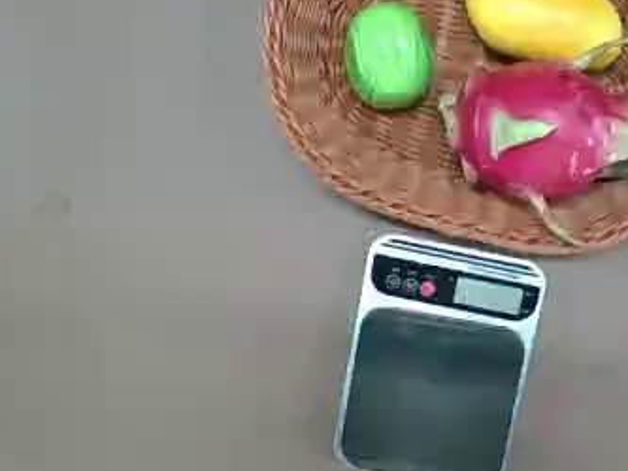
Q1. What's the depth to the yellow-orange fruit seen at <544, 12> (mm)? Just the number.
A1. 524

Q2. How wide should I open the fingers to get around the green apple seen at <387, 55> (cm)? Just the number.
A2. 6.5

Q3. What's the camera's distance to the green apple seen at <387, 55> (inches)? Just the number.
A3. 20.5

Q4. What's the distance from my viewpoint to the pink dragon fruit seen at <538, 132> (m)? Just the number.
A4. 0.477

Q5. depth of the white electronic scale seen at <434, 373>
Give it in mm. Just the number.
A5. 612

